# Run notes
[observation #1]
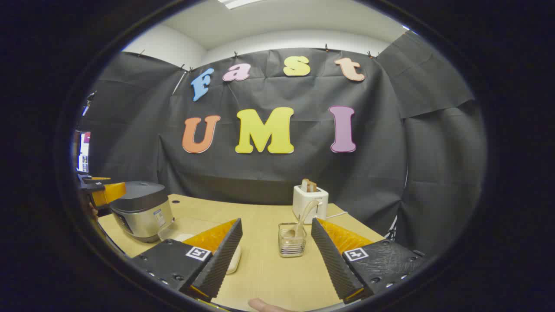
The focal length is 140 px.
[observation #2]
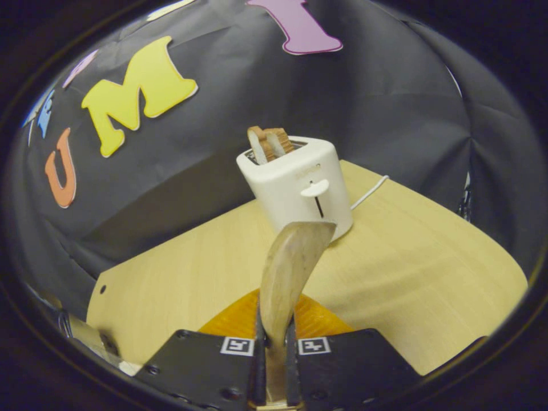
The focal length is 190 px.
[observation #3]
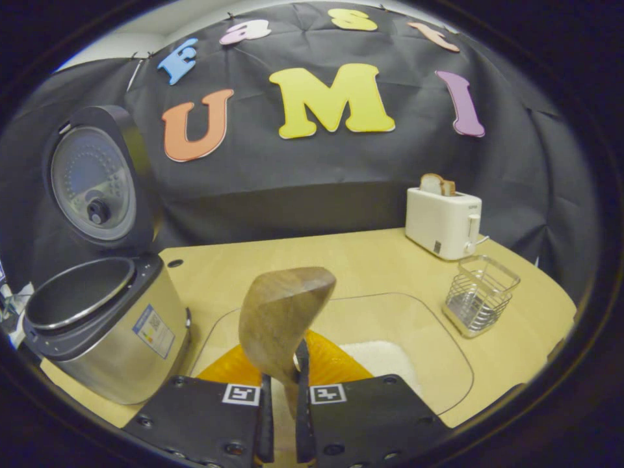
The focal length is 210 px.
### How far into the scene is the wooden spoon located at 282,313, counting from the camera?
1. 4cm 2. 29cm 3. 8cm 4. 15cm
3

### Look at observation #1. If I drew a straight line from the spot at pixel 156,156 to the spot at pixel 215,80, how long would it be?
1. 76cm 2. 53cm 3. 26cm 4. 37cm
1

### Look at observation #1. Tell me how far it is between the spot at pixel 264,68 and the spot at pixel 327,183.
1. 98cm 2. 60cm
1

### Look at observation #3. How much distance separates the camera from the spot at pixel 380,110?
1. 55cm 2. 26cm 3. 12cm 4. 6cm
1

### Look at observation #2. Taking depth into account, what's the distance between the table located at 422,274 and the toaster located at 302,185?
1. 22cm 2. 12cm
1

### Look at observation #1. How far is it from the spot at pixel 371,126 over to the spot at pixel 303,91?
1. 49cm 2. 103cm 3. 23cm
1

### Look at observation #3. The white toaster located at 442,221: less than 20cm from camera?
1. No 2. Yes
1

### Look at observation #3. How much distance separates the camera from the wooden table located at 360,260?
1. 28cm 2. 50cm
2

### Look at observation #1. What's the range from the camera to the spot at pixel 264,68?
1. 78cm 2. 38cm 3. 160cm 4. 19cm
1

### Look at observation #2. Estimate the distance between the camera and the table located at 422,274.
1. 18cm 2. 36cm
1

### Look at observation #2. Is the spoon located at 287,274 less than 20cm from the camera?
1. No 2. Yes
2

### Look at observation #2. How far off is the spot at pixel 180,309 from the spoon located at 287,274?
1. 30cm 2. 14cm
1

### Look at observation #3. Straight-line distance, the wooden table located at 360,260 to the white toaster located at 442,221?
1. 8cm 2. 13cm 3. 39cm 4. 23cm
4

